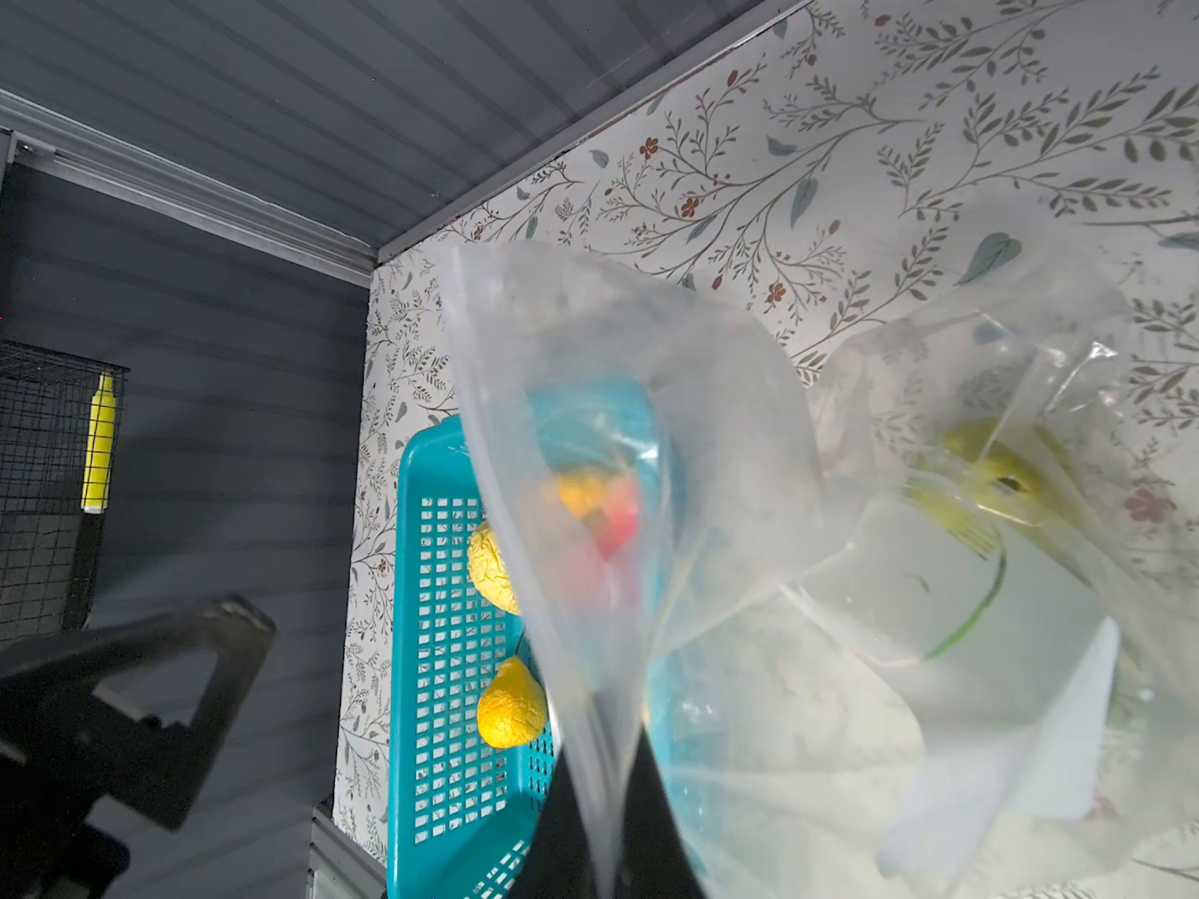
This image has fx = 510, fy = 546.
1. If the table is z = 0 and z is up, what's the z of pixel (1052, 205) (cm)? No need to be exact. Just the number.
0
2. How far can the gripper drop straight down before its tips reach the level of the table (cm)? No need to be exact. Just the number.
25
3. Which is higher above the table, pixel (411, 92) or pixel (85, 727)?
pixel (85, 727)
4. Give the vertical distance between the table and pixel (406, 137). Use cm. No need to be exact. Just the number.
8
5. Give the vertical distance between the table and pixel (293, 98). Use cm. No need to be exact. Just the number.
18
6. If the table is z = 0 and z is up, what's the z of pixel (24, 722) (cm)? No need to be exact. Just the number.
32
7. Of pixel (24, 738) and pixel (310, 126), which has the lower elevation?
pixel (310, 126)
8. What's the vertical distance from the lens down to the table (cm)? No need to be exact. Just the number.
33
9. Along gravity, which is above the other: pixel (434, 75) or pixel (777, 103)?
pixel (434, 75)
